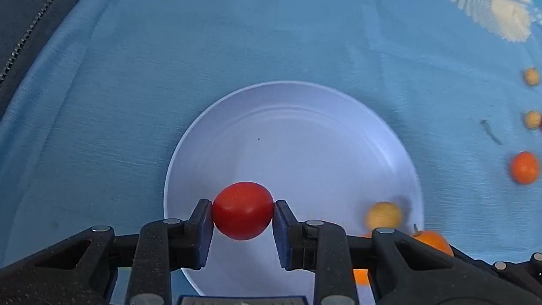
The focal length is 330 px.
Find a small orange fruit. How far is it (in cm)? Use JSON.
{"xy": [523, 165], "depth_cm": 25.3}
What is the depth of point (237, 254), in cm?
21.3
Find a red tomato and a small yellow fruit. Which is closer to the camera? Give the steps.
Red tomato: pixel (242, 210), depth ≈ 13.0 cm
Small yellow fruit: pixel (385, 214), depth ≈ 21.4 cm
Compare the depths: 13.0 < 21.4
Closer: red tomato
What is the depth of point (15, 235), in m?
0.197
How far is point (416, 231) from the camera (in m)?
0.211
